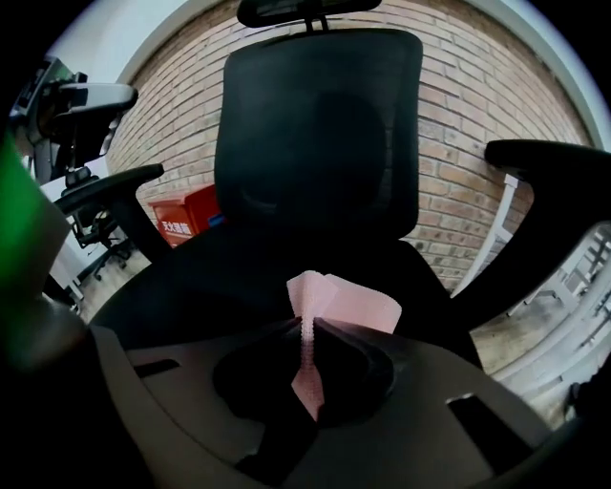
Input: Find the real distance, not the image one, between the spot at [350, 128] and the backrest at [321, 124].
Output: 0.063 metres
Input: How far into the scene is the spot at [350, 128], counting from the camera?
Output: 0.238 metres
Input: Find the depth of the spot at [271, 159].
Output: 0.286 metres
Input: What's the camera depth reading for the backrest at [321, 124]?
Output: 0.252 metres
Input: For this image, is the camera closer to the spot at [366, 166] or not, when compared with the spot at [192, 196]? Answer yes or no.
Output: yes
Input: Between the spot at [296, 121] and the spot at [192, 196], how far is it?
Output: 0.404 metres
